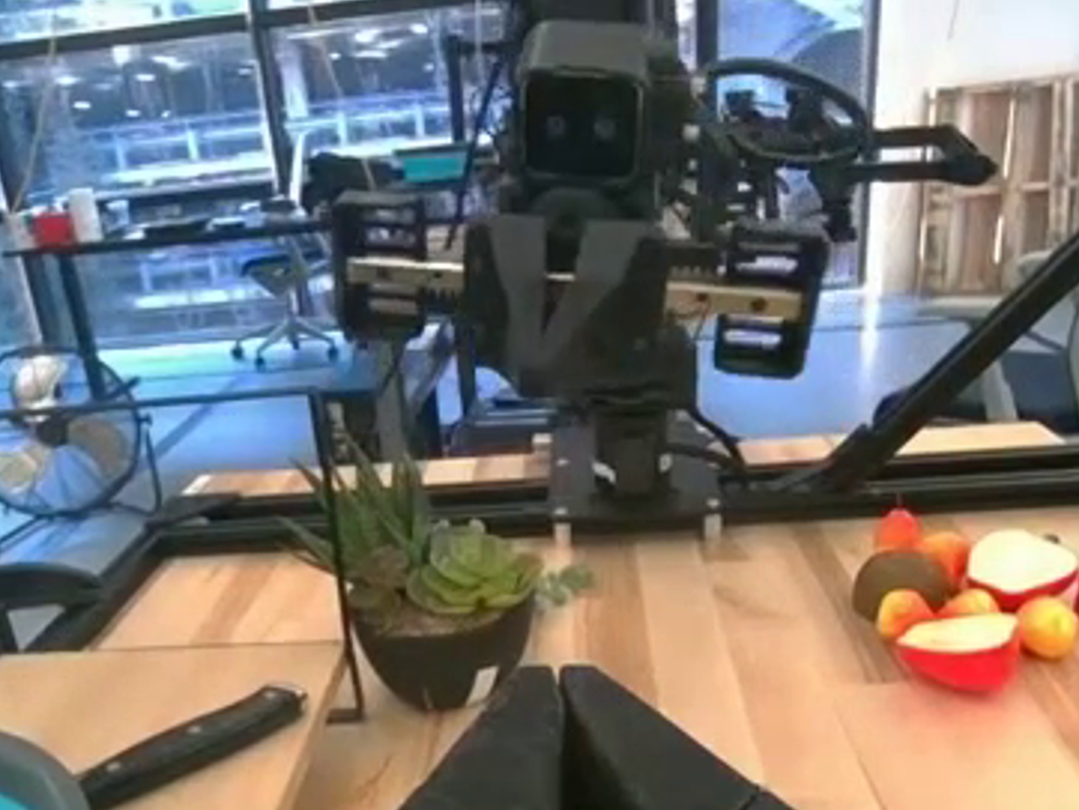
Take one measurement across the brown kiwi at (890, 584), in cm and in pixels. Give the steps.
Actual span: about 4.8 cm
Endpoints: (854, 589), (942, 577)
Apparent span = sqrt((942 - 854)^2 + (589 - 577)^2) = 89 px
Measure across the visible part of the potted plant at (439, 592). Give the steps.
Actual span: about 12.5 cm
Endpoints: (335, 512), (522, 656)
Apparent span = sqrt((522 - 335)^2 + (656 - 512)^2) = 236 px
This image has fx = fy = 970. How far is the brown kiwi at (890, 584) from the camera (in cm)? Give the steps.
Distance = focal length * actual span / apparent span = 970 * 4.8 / 89 = 52.3 cm
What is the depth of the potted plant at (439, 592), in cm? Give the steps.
Distance = focal length * actual span / apparent span = 970 * 12.5 / 236 = 51.4 cm
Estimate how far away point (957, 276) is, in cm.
389.9
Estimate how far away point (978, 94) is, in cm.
364.2
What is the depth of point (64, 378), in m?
3.18
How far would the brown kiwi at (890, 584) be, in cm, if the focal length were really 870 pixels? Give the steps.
Distance = focal length * actual span / apparent span = 870 * 4.8 / 89 = 46.9 cm
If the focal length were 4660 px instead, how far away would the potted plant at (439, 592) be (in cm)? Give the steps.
Distance = focal length * actual span / apparent span = 4660 * 12.5 / 236 = 246.8 cm
